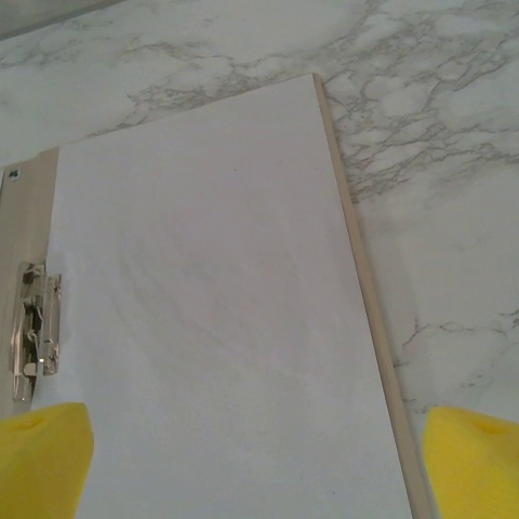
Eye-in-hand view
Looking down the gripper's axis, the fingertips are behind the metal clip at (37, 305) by 18.6 cm.
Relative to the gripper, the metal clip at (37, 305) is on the left.
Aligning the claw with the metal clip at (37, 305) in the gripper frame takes 15.5 cm to the left and 7.9 cm down.
